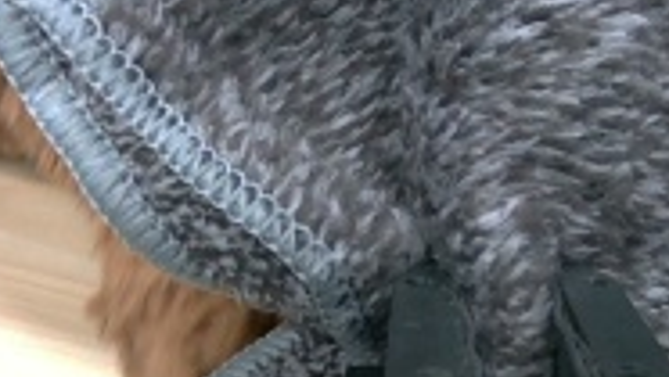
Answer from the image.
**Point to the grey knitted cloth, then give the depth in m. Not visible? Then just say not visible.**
column 516, row 113, 0.095 meters

